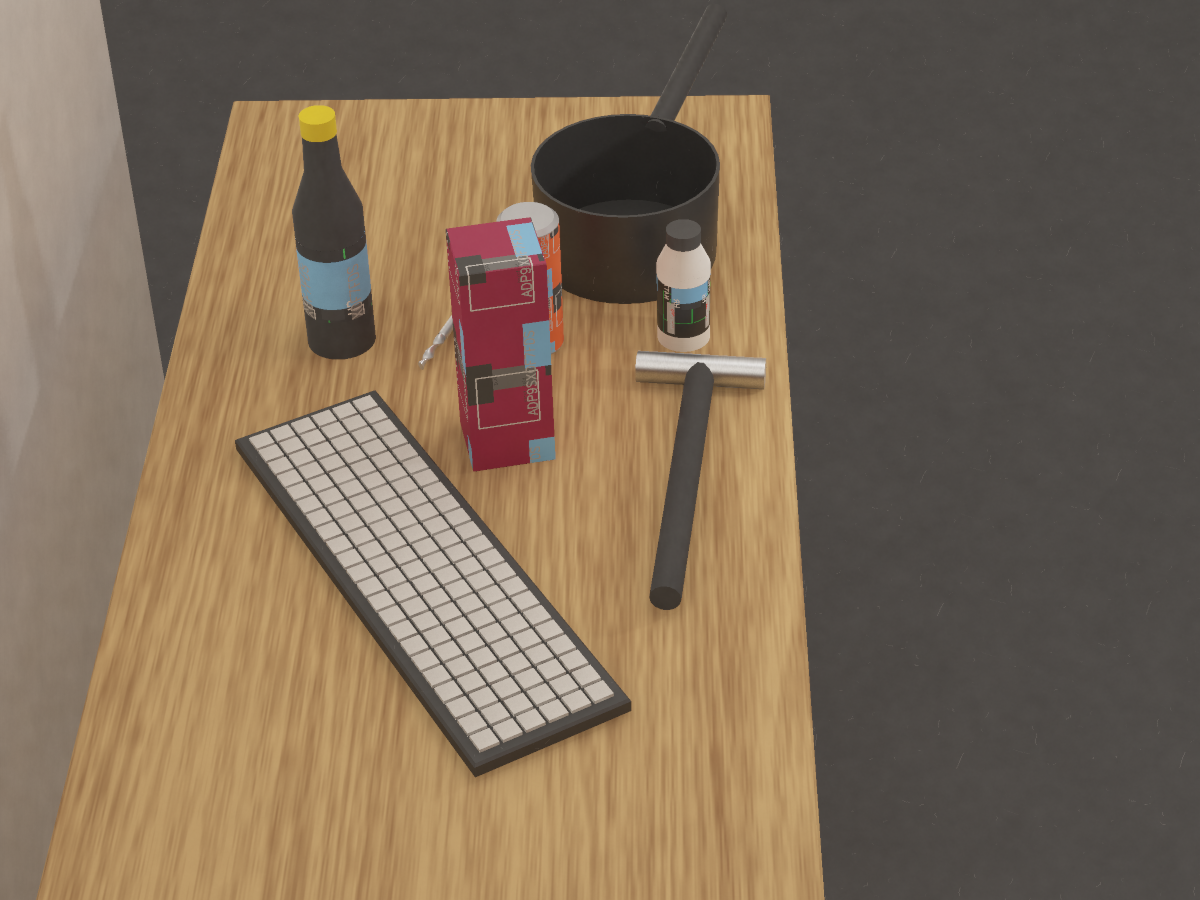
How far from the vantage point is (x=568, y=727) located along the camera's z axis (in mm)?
1810

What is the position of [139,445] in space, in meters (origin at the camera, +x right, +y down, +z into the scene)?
(-0.486, -0.005, 2.627)

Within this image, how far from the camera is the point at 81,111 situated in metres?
2.38

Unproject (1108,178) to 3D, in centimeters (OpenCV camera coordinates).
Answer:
(76.3, -40.7, 373.6)

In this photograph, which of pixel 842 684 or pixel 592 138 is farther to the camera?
pixel 842 684

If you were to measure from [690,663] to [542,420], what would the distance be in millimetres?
270

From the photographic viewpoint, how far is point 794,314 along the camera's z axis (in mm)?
3490

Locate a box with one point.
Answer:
(502,343)

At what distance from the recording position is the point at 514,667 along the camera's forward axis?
1852mm

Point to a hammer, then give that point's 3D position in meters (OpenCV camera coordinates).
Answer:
[688,450], at (0.072, 0.000, 2.030)

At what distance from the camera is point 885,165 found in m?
3.78

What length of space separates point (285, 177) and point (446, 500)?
53.6 cm

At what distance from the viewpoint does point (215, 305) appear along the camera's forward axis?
2245 mm

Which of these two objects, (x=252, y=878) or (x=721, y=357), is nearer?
(x=252, y=878)

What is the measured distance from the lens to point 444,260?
229.1cm

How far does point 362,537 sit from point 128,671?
21.3cm

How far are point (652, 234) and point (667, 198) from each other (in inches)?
6.44

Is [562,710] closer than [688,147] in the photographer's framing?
Yes

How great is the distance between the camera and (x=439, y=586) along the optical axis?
192.5cm
